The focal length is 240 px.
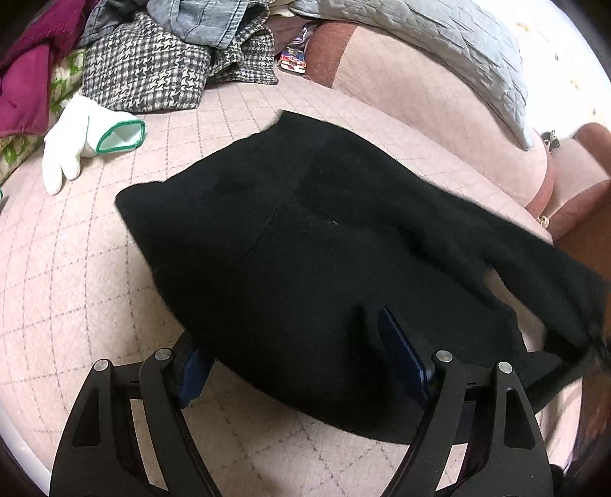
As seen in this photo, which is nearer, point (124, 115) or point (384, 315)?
point (384, 315)

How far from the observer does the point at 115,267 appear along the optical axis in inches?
4.51

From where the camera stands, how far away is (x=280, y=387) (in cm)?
9.7

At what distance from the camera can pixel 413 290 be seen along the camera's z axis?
143mm

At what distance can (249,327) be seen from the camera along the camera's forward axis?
0.350 feet

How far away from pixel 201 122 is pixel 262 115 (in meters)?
0.078

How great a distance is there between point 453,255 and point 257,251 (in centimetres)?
14.9

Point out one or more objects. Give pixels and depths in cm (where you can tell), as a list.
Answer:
- pink quilted sofa seat (76, 268)
- black pants (325, 245): 14.3 cm

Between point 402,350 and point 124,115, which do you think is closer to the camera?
point 402,350

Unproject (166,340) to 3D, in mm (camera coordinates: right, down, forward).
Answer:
(-72, 47, 104)

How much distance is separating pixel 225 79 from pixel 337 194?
30.7 centimetres

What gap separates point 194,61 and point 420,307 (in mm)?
364

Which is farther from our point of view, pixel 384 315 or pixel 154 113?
pixel 154 113

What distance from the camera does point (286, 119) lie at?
0.228m

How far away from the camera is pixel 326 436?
9.7cm

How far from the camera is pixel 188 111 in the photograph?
0.230 m

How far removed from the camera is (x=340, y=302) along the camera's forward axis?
0.125 meters

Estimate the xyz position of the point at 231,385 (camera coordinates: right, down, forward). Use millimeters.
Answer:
(-36, 68, 102)
